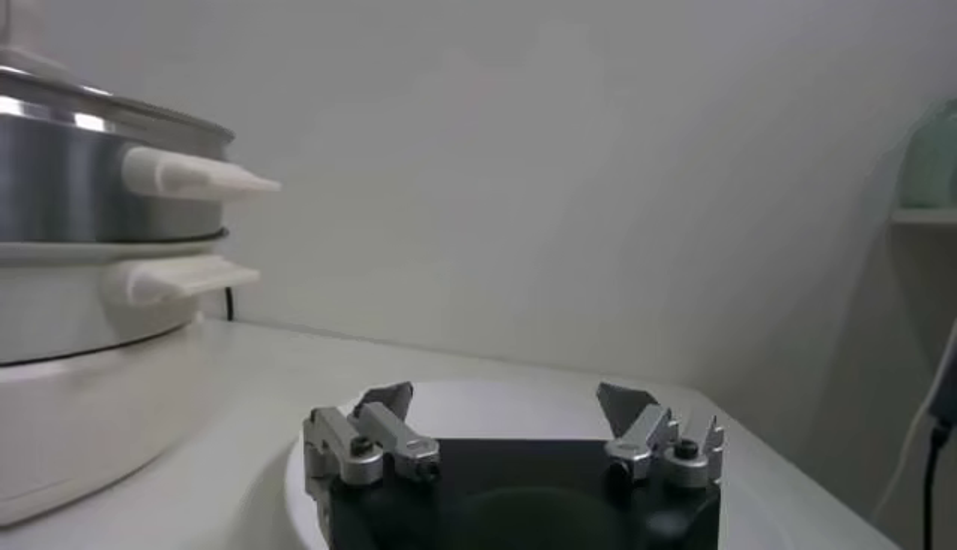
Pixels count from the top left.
**Question:** How far should the jaws open to grab the handle @ (168, 174) in mm?
**Answer:** approximately 22 millimeters

